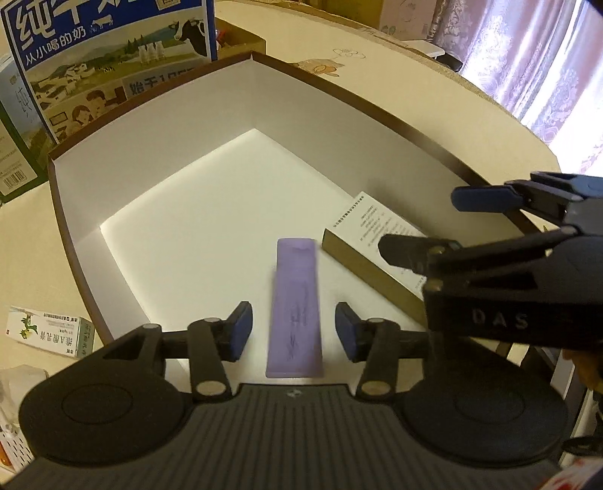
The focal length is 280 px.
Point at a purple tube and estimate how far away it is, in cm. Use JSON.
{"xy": [296, 309], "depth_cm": 21.3}
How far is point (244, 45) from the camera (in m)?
0.40
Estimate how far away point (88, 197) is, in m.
0.23
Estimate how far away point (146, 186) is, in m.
0.29
